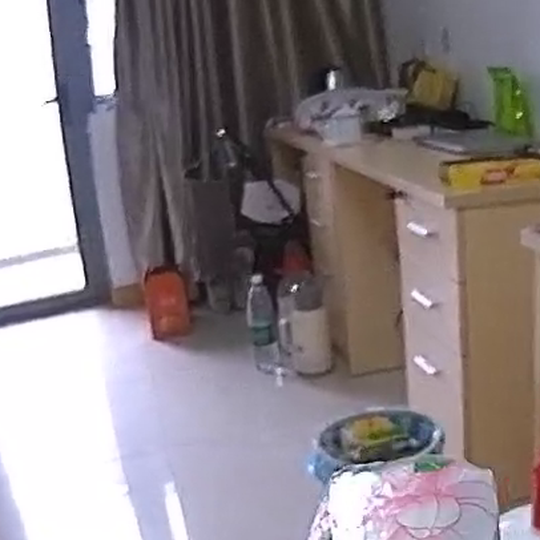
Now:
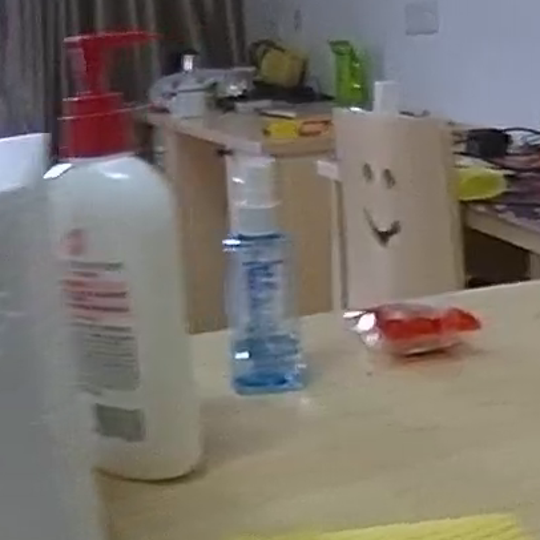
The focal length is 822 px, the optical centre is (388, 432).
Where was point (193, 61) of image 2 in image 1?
[337, 79]
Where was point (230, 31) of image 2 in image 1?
[372, 45]
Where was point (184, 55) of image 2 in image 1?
[326, 71]
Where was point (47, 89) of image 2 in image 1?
[183, 106]
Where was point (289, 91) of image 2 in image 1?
[443, 115]
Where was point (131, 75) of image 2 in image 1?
[270, 90]
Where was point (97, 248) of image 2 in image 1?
out of view
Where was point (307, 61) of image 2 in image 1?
[461, 84]
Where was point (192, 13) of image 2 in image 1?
[330, 27]
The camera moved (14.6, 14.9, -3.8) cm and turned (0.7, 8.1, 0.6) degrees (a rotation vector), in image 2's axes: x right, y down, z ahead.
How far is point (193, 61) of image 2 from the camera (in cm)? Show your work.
In image 1: (337, 79)
Lens distortion: too large to triangulate
Depth by eye ≈ 303.6 cm
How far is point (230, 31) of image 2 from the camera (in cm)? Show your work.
In image 1: (372, 45)
Lens distortion: too large to triangulate
Depth by eye ≈ 324.4 cm
